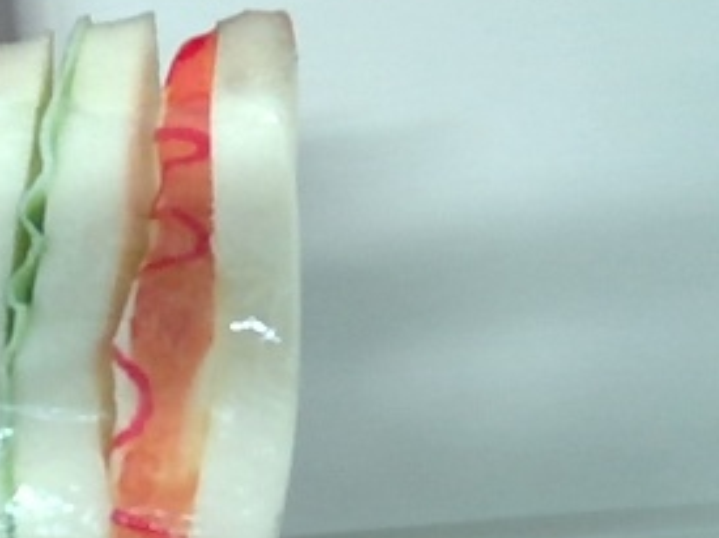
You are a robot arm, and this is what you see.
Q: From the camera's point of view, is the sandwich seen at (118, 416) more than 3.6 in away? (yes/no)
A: yes
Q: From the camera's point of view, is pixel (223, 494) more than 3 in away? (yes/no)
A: yes
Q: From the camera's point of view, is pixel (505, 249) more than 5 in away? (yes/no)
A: yes
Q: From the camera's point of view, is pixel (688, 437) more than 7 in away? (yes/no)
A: yes
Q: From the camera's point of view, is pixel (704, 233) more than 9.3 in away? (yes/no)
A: yes
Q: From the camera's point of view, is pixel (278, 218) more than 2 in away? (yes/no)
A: yes
